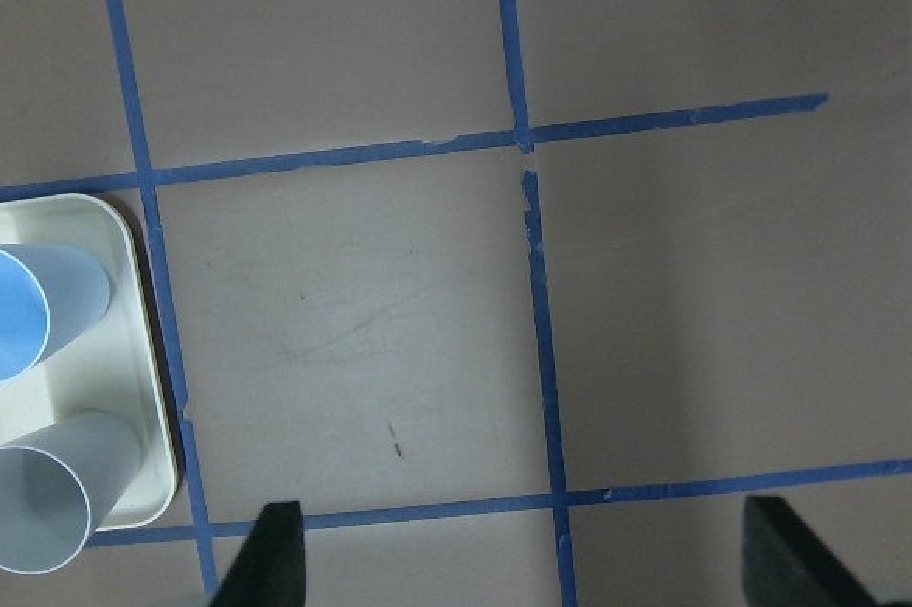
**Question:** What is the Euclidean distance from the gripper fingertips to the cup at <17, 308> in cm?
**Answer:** About 41.0 centimetres.

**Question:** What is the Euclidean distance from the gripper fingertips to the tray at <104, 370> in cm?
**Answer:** About 39.4 centimetres.

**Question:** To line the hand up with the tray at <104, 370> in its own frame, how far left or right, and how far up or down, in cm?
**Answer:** Left 24.8 centimetres and down 5.2 centimetres.

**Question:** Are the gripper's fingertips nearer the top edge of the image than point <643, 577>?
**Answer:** Yes.

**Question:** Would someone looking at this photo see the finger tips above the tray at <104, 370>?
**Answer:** No.

